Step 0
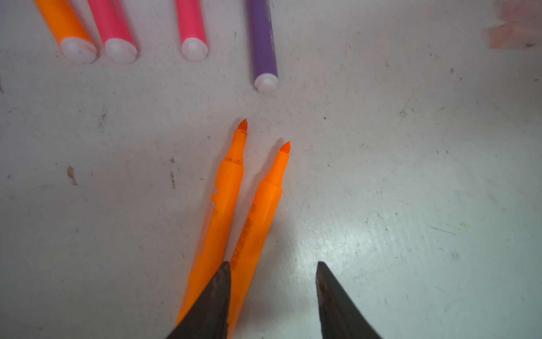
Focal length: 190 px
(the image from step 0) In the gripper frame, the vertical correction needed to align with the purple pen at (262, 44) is 98 mm up.
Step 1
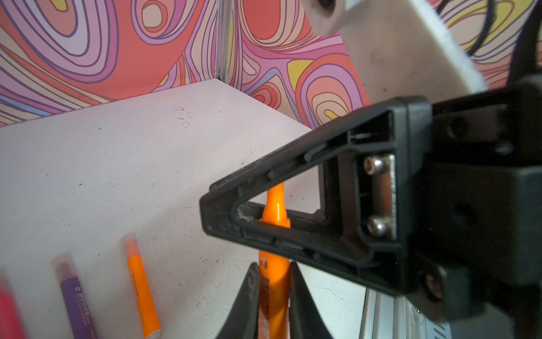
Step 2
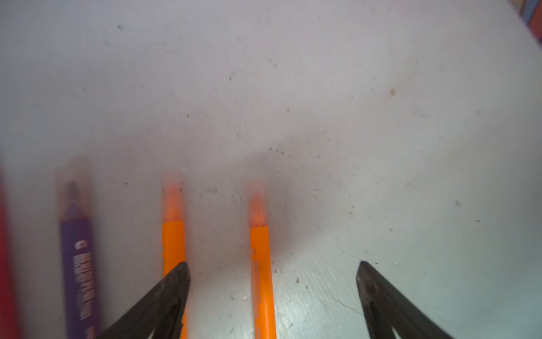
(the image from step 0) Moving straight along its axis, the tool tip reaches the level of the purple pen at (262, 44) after 78 mm.
